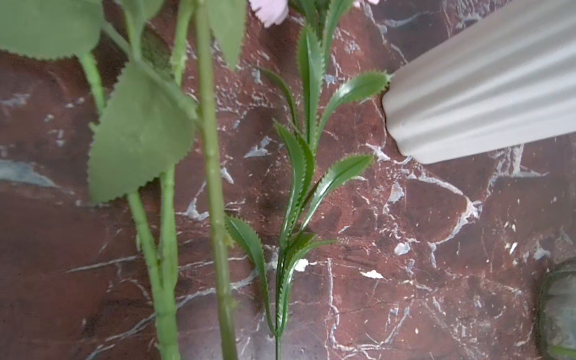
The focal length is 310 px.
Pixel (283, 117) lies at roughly 16.3 cm from the camera.
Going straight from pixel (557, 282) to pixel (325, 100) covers 23.1 cm.
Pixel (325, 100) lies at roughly 17.8 cm from the camera.
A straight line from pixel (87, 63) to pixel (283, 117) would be 8.9 cm long.
